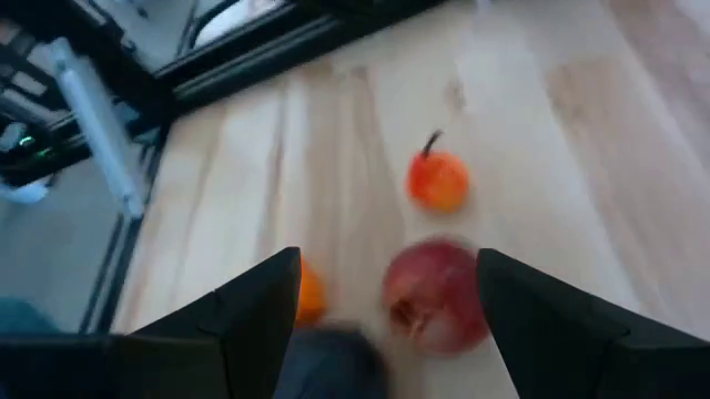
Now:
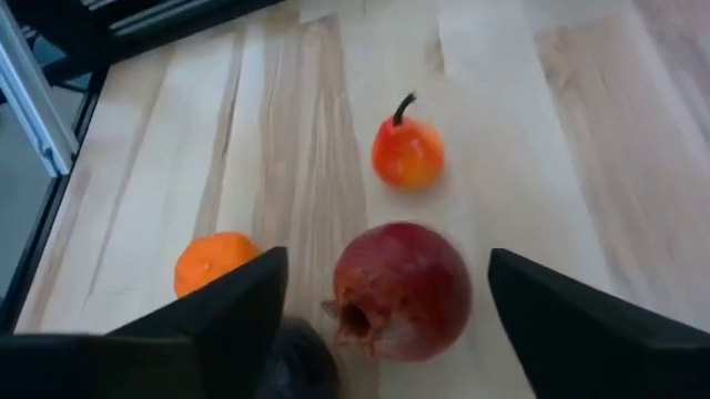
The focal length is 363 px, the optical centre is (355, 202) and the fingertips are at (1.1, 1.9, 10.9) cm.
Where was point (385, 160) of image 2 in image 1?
[418, 187]
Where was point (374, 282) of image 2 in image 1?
[414, 288]
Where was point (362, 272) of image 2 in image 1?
[404, 280]
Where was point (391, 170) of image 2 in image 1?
[423, 195]
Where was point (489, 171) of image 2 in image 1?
[510, 191]
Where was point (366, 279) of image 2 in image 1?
[408, 286]
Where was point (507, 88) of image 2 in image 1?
[520, 120]
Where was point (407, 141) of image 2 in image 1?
[436, 170]
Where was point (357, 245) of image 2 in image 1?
[399, 260]
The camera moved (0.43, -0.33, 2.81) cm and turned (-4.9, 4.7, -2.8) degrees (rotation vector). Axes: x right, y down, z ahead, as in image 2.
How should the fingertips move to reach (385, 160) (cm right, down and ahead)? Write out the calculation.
Match in image 1: (418, 187)
Lens distortion: small
Without the rotation = (418, 187) rotated by (4.9, -4.7, 2.8) degrees = (389, 158)
Disparity in x = 389 - 385 = 4 px, too small to triangulate
Depth ~ 14.9 cm
Right of the camera = (x - centre x) * depth / focal length = (385 - 355) * 14.9 / 363 = 1.2 cm
Down from the camera = (y - centre y) * depth / focal length = (160 - 202) * 14.9 / 363 = -1.7 cm
Offset = (right, down, depth) - fingertips = (1.2, -1.7, 14.9) - (1.1, 1.9, 10.9) = (0.1, -3.6, 4.0) cm
Between the fingers? no
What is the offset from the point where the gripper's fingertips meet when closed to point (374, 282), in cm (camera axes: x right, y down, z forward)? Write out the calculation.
Match in image 1: (414, 288)
Lens distortion: small
Without the rotation = (414, 288) rotated by (4.9, -4.7, 2.8) degrees = (380, 257)
Disparity in y = 257 - 282 = -25 px
Pixels from centre = 257 - 202 = 55 px
Depth = (focal length * move down - pixels from centre * move ahead) / disparity = (363 * (-0.33) - 55 * 2.81) / (-25) = (-119.79 - 154.55) / (-25) = -274.34 / (-25) = 11.0 cm
Right of the camera = (x - centre x) * depth / focal length = (374 - 355) * 11.0 / 363 = 0.6 cm
Down from the camera = (y - centre y) * depth / focal length = (282 - 202) * 11.0 / 363 = 2.4 cm
Offset = (right, down, depth) - fingertips = (0.6, 2.4, 11.0) - (1.1, 1.9, 10.9) = (-0.5, 0.5, 0.1) cm
Between the fingers? yes
